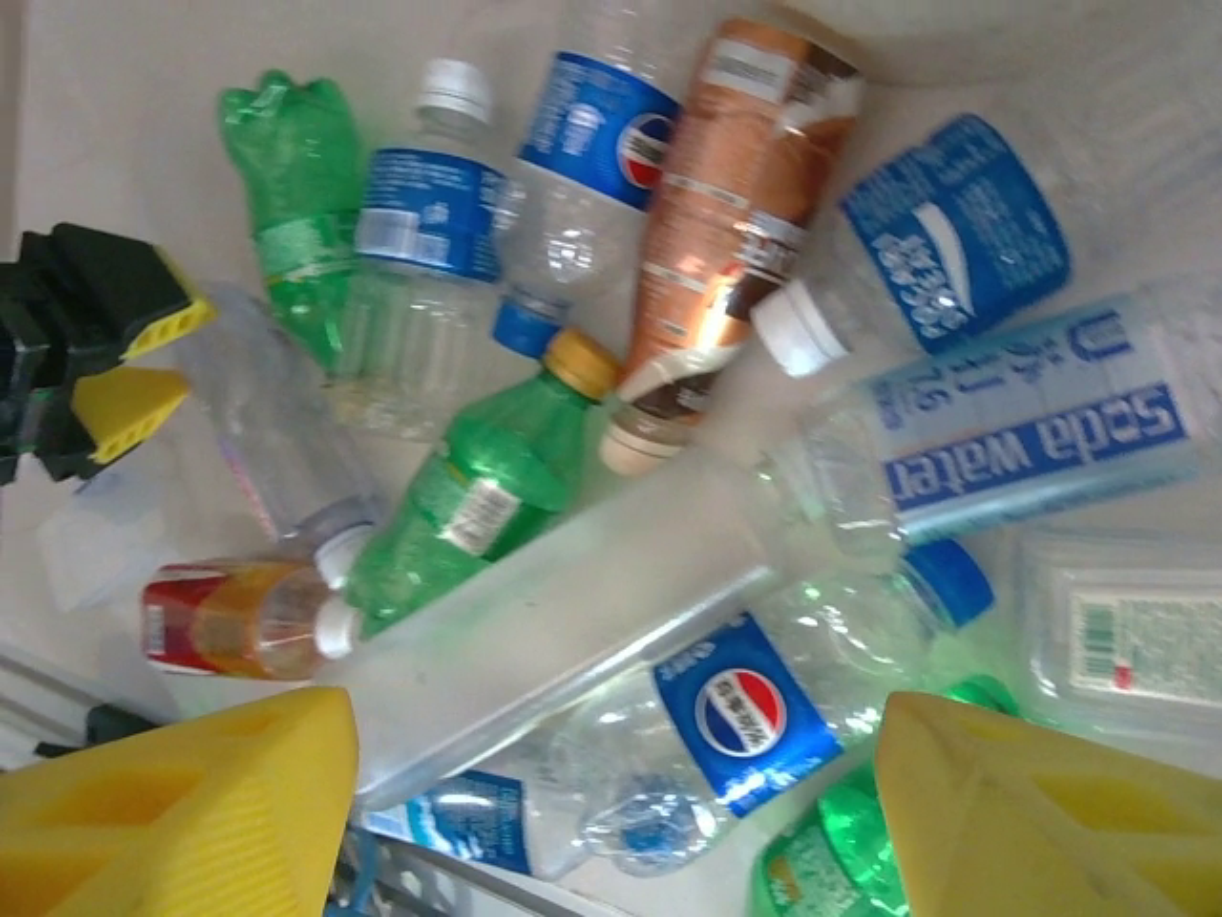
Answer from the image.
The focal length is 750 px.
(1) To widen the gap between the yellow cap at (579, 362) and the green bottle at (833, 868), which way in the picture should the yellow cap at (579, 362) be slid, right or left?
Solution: Left
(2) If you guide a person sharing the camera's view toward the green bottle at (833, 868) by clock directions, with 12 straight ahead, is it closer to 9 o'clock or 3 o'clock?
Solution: 3 o'clock
